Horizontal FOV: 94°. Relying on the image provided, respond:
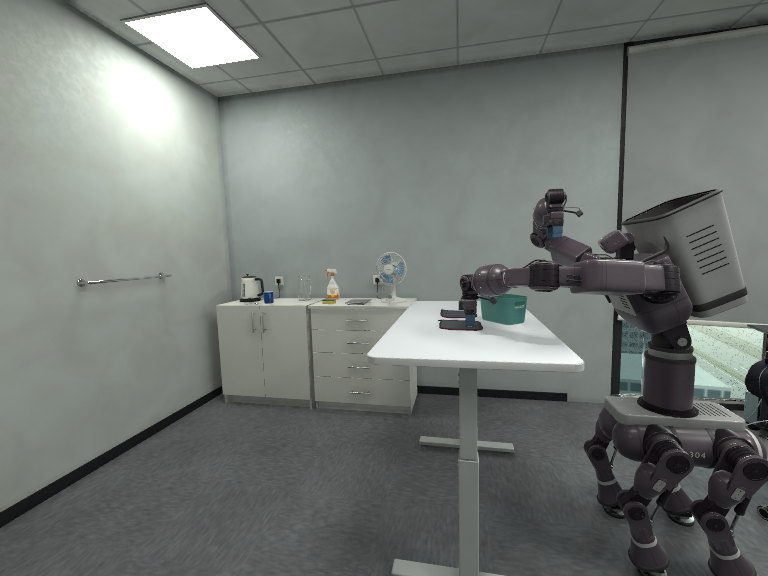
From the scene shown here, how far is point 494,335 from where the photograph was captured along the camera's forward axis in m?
1.390

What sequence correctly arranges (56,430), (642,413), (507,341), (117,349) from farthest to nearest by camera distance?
(117,349) > (56,430) > (642,413) > (507,341)

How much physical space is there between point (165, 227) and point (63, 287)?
83.7 centimetres

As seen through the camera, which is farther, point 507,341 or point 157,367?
point 157,367

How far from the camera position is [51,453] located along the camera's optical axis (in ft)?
6.311

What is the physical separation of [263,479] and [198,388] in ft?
4.417

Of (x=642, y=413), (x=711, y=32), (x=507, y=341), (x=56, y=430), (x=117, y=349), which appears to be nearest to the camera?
(x=507, y=341)

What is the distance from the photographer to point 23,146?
1809mm

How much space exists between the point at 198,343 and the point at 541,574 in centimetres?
278.4

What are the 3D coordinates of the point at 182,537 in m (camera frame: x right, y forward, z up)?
(-0.908, 1.612, -1.125)

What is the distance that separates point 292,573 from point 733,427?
1769 mm

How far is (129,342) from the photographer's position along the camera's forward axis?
238.1 cm

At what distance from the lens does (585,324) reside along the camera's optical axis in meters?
2.823

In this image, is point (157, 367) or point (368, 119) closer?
point (157, 367)

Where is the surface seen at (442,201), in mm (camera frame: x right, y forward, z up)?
(483, 2950, 714)

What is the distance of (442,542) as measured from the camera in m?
1.544

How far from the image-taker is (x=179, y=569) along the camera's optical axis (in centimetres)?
144.8

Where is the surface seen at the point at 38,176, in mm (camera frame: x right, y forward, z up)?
(-1809, 1872, 584)

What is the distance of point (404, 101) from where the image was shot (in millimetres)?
2929

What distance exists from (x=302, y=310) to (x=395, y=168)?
4.606 feet

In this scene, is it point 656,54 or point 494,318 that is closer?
point 494,318

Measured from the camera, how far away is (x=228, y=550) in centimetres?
153.4

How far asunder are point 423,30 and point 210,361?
10.023ft
